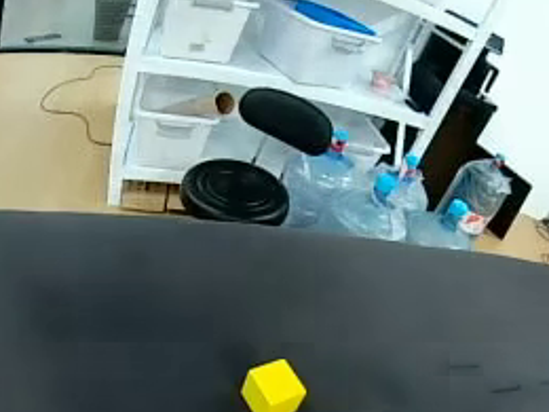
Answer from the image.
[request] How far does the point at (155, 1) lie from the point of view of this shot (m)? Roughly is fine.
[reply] 1.23
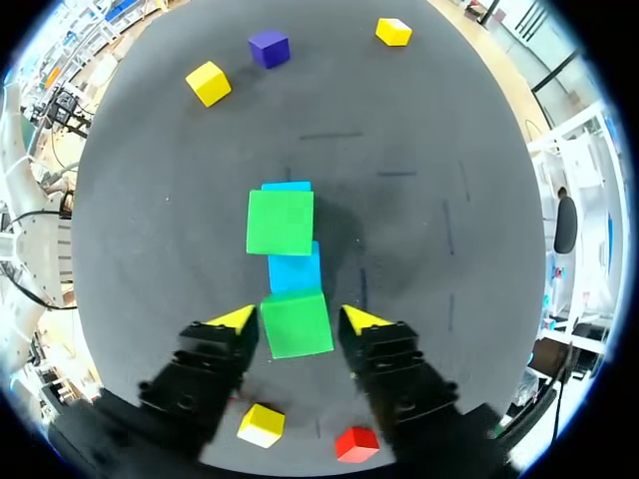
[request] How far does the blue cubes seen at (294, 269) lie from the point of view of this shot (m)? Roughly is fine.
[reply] 0.12
